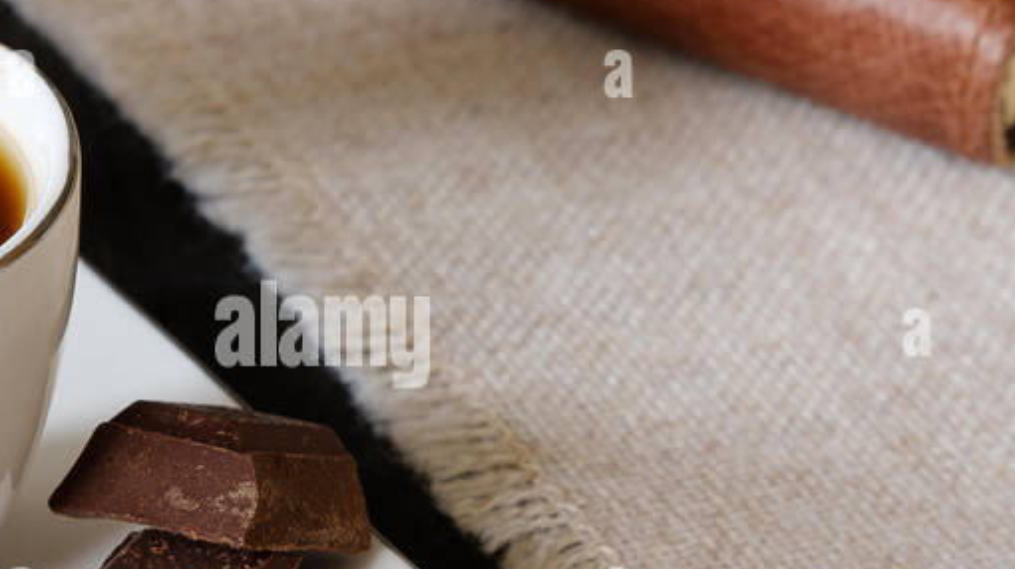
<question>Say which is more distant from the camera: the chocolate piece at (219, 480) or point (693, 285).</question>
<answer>point (693, 285)</answer>
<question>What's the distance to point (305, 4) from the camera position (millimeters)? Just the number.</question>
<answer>516</answer>
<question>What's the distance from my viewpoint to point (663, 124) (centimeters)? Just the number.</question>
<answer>49.0</answer>
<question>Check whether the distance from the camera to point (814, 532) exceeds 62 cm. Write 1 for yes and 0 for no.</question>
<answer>0</answer>
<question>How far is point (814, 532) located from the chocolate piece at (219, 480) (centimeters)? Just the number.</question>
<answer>8.0</answer>
